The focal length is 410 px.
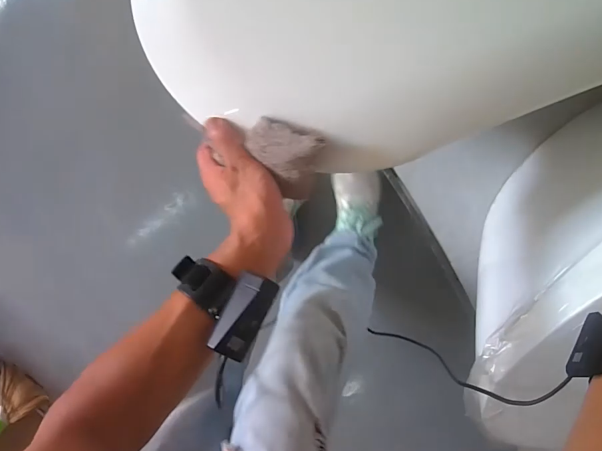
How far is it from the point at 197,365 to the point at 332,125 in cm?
24.6

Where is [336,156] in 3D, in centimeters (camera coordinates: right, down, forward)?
(3.4, -6.5, 38.2)

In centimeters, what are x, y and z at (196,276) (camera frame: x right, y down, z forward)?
(-8.8, 4.3, 33.8)

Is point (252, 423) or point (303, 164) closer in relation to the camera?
point (303, 164)

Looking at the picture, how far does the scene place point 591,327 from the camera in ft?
1.121

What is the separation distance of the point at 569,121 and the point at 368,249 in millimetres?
522

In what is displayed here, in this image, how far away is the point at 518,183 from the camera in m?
0.684

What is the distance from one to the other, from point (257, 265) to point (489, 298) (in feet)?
1.421

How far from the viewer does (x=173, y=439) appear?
45.8 centimetres

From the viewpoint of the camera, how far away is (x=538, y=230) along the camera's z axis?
52.8 centimetres

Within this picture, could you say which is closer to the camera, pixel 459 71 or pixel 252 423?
pixel 459 71

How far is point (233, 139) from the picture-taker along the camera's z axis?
1.253ft

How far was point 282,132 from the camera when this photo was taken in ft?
1.180

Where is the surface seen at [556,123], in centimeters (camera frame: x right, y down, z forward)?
(50.0, -21.5, 67.3)

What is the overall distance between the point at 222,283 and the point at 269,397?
8.47 inches

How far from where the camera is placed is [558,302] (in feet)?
1.420

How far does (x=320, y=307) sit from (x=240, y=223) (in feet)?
0.847

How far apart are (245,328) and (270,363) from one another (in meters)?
0.226

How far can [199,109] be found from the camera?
0.389 metres

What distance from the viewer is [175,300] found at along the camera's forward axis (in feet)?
1.096
